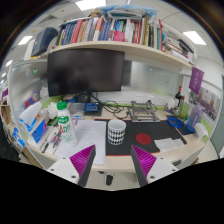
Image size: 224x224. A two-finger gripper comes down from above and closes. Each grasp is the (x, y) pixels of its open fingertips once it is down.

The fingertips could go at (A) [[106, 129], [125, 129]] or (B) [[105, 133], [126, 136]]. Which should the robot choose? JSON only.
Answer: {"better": "A", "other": "slips"}

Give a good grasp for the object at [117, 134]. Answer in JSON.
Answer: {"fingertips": [[106, 128], [126, 130]]}

